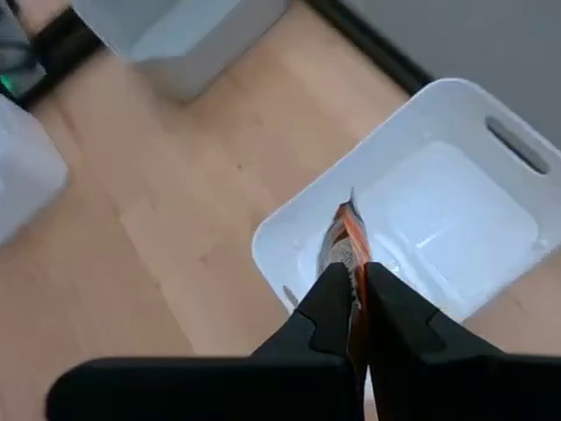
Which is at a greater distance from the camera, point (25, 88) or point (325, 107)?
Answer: Point (25, 88)
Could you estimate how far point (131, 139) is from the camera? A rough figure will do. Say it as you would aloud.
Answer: Forty-three centimetres
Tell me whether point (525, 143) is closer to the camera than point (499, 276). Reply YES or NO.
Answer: YES
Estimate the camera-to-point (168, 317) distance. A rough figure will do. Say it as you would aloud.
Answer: Thirty-six centimetres
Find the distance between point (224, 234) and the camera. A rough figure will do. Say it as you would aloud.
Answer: Thirty-six centimetres
